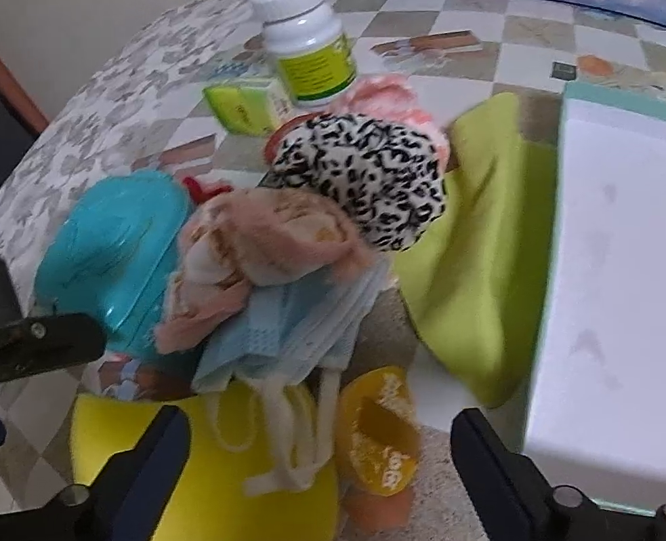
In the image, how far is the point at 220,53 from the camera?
1.381ft

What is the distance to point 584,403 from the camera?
0.15 m

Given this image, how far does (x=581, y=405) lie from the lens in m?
0.15

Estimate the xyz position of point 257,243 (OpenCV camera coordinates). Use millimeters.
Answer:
(-26, -9, 139)

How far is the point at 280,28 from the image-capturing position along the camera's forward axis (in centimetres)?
24.1

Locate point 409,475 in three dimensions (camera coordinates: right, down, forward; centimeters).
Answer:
(3.2, 8.2, 15.2)

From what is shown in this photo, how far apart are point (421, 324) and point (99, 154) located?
0.38m

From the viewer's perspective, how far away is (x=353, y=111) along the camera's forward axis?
0.23 m

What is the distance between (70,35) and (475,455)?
3.884 feet

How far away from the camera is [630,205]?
0.19 meters

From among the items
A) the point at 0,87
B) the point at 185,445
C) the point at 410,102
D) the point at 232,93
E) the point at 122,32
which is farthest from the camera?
the point at 0,87

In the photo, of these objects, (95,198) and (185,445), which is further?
(95,198)

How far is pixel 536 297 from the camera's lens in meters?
0.18

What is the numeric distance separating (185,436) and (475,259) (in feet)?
0.44

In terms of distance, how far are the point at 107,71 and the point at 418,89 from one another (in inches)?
20.68

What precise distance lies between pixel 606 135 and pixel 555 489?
0.23 meters

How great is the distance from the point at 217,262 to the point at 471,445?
10.0 centimetres

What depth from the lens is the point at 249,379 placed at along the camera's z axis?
0.422 ft

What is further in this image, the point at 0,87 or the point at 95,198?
the point at 0,87

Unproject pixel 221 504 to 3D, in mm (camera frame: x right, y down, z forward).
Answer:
(-36, 76, 118)

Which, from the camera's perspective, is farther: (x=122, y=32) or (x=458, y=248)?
(x=122, y=32)

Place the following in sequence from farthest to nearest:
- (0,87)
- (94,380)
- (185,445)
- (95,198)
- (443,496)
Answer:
(0,87) > (94,380) > (95,198) > (443,496) > (185,445)

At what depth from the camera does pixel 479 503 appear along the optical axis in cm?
8.4
